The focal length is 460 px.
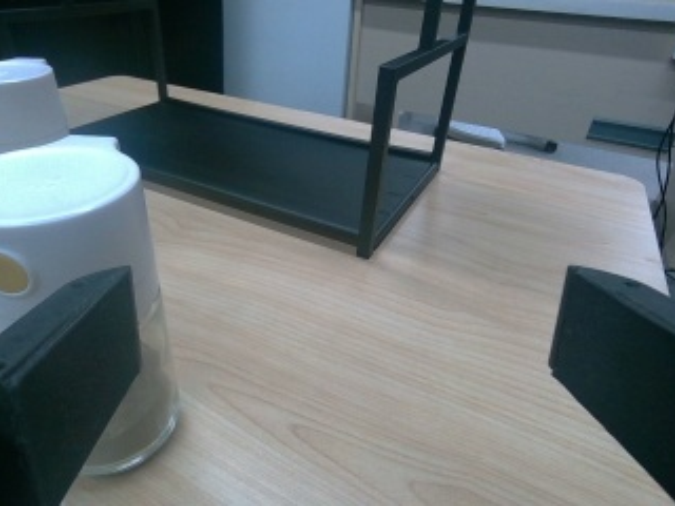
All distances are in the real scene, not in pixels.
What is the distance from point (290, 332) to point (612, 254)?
0.318 metres

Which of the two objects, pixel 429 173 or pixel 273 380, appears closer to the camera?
pixel 273 380

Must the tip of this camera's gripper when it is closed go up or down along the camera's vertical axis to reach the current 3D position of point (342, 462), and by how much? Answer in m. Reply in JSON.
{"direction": "down", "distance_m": 0.094}

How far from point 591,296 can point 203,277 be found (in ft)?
0.935

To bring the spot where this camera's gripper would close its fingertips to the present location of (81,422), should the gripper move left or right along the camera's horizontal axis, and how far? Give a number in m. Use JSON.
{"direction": "left", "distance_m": 0.040}

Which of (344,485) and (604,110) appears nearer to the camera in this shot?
(344,485)

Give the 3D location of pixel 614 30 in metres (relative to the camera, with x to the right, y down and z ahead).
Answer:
(0.813, -0.655, 1.401)

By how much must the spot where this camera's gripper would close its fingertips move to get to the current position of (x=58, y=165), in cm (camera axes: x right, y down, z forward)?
(-10.4, -3.9, 4.8)

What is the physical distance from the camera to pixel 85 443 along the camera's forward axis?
0.070 m

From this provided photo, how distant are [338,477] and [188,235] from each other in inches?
9.50

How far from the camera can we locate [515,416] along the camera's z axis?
0.867 feet

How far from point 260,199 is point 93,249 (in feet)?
0.963

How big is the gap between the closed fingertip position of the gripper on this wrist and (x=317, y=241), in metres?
0.287

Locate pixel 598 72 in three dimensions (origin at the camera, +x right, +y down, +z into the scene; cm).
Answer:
(80.1, -55.8, 146.8)

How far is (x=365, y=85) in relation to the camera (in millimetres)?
1793

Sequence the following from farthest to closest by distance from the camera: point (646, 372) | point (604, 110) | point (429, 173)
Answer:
1. point (604, 110)
2. point (429, 173)
3. point (646, 372)

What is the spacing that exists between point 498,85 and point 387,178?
1297 mm

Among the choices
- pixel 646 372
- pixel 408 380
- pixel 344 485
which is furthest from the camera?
pixel 408 380

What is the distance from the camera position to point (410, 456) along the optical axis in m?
0.229

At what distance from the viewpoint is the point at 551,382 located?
0.289 m

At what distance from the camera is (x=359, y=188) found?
47.3 centimetres

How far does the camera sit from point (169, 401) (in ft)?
0.722

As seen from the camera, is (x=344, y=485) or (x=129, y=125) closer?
(x=344, y=485)

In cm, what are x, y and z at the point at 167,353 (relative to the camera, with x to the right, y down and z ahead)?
(-8.1, 4.8, 21.3)

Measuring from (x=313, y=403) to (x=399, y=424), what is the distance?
0.047m

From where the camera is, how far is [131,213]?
157 millimetres

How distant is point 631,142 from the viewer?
5.013 feet
